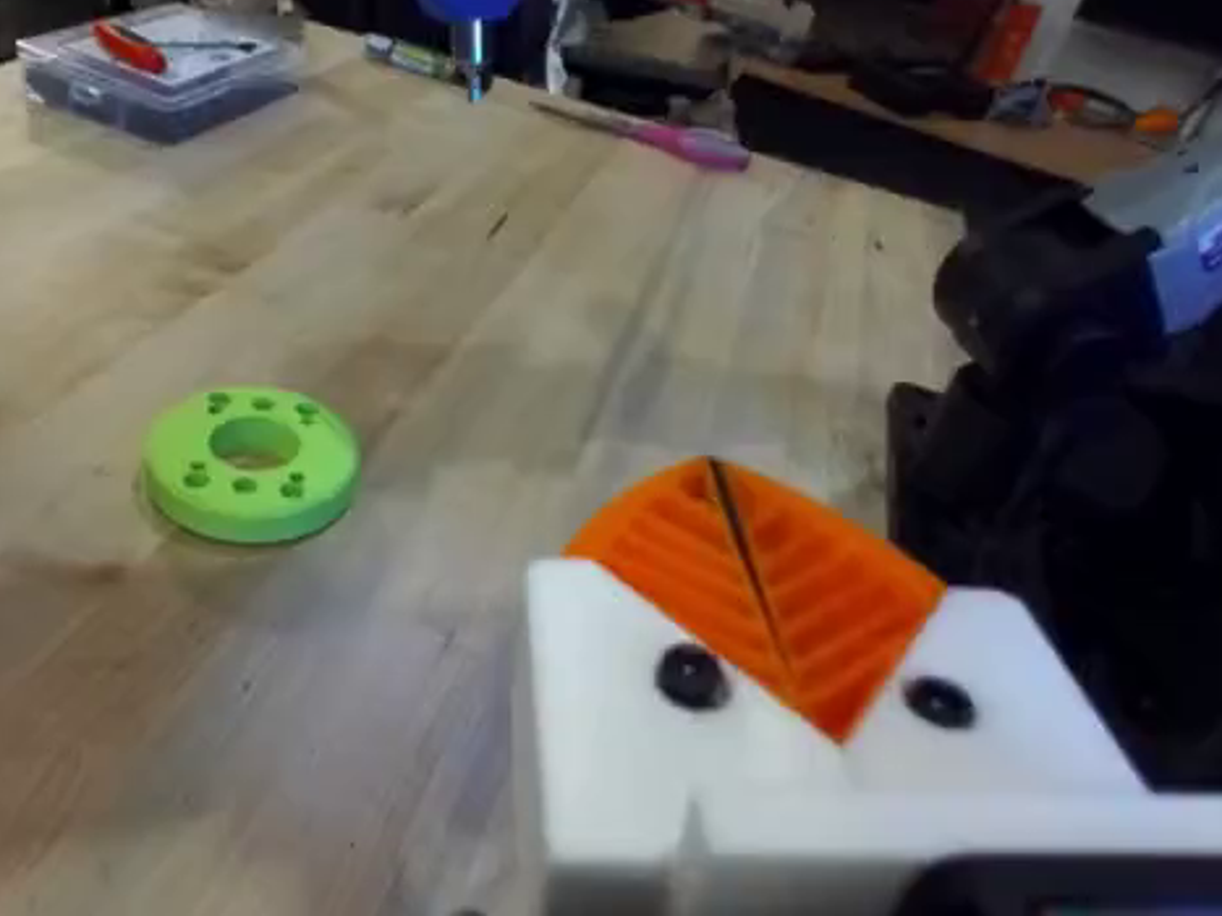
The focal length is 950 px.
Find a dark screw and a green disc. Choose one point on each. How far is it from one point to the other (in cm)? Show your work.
Dark screw: at (692, 684), depth ≈ 10.9 cm
Green disc: at (252, 454), depth ≈ 42.4 cm
Offset across the image ≈ 12.8 cm
Depth offset = 42.4 - 10.9 = 31.5 cm
Distance = √(offset across the image² + depth offset²) = √(12.8² + 31.5²) = 34.0 cm
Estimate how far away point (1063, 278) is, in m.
0.388
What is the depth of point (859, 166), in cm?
177.0
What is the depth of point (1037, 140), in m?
1.780
